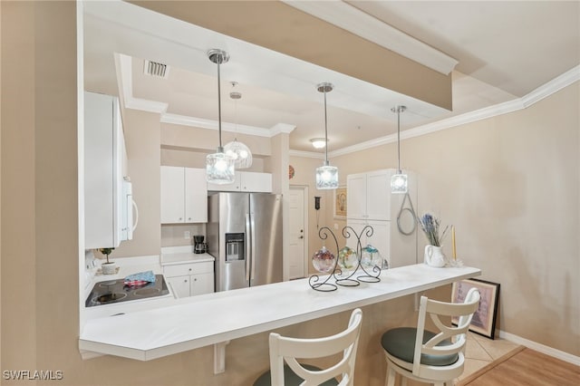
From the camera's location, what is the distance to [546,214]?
2871 mm

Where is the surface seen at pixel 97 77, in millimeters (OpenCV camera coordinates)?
(-1182, -709, 1691)

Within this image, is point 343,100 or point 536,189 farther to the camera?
point 536,189

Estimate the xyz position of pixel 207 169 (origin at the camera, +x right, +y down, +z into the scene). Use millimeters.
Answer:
(-451, -127, 1517)

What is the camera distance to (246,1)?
1.35 meters

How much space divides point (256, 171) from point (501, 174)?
140 inches

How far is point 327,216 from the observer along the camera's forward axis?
20.6 feet

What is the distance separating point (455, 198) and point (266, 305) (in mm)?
3431

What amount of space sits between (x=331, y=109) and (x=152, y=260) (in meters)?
2.92

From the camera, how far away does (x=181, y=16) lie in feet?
3.96

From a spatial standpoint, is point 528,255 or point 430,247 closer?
point 430,247

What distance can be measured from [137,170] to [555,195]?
4.59 metres

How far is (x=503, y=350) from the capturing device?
9.72 ft

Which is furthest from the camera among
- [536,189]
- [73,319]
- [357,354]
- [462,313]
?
[536,189]

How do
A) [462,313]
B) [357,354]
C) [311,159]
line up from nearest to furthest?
[462,313], [357,354], [311,159]

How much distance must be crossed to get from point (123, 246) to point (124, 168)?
4.62 ft

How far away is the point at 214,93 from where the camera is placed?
3.03 m

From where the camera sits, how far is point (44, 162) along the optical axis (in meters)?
0.96

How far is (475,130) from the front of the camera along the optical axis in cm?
358

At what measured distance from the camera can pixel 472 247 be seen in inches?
140

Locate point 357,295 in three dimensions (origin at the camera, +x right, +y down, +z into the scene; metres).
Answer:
(0.37, 0.56, 1.50)

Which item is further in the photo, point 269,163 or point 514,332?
point 269,163

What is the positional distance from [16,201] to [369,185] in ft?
14.0
